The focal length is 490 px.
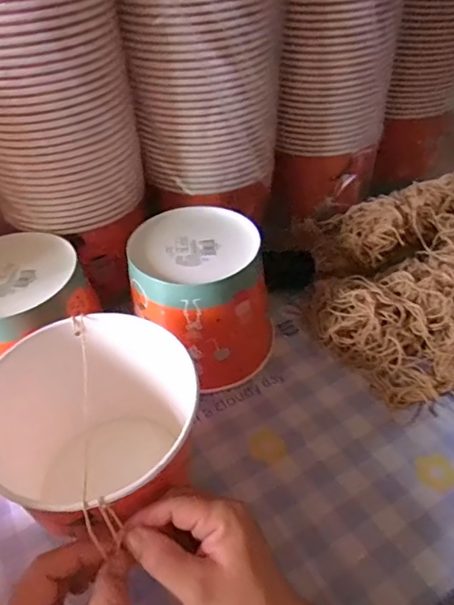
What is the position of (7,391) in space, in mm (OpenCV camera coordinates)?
(-169, 68, 376)

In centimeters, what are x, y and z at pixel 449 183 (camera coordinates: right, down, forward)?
(29.2, -15.7, 66.1)

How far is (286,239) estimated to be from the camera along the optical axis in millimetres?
634

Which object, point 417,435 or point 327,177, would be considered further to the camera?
point 327,177

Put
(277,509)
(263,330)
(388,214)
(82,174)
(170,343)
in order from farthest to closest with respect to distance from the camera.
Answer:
(388,214) → (263,330) → (82,174) → (277,509) → (170,343)

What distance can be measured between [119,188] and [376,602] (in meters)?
0.43

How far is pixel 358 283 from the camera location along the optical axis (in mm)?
565

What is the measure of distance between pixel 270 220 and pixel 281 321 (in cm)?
12.9

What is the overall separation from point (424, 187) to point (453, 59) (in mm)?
162

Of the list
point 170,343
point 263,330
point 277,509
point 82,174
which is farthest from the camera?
point 263,330

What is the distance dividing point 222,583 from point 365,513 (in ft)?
0.59

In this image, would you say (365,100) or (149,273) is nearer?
(149,273)

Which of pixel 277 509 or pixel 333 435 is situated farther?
pixel 333 435

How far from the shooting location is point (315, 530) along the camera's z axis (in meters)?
0.41

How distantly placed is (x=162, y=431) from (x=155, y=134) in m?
0.31

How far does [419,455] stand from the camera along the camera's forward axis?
464 mm

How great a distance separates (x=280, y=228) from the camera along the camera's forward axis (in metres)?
0.63

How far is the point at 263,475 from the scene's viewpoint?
1.480ft

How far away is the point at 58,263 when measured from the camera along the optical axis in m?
0.48

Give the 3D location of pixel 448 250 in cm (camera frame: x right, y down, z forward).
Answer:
(26.4, -6.3, 60.1)

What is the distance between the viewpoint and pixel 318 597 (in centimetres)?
37.1

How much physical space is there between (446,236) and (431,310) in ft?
0.44

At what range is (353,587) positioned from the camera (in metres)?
0.38
